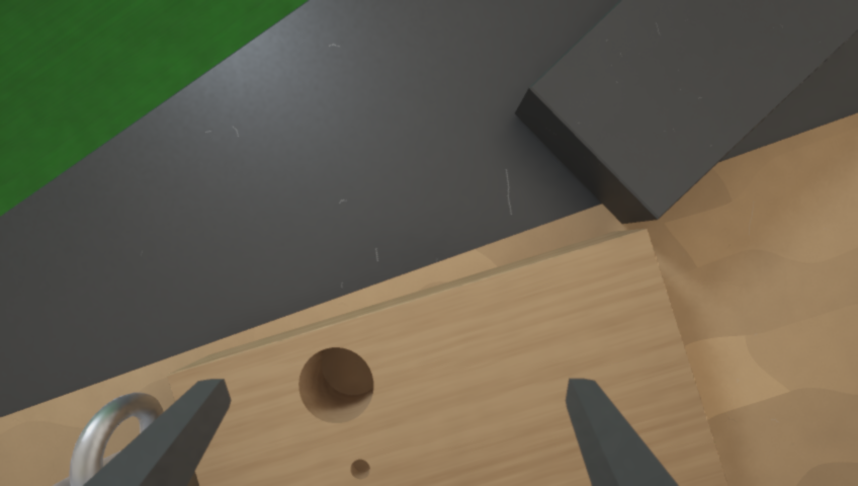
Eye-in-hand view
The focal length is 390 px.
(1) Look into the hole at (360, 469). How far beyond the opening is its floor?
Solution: around 0.5 cm
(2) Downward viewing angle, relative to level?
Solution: around 88 degrees
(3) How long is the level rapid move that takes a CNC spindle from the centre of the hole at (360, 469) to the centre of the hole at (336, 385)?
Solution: around 3.7 cm
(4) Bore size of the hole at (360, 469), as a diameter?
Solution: around 0.9 cm
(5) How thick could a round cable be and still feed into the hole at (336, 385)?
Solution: around 3.3 cm
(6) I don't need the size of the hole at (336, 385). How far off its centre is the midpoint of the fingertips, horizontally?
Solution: around 4.4 cm
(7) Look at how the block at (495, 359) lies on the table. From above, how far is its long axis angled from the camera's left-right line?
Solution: around 17 degrees
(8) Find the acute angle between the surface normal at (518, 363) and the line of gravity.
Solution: around 0 degrees
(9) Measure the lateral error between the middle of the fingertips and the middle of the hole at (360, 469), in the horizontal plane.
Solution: around 6.8 cm
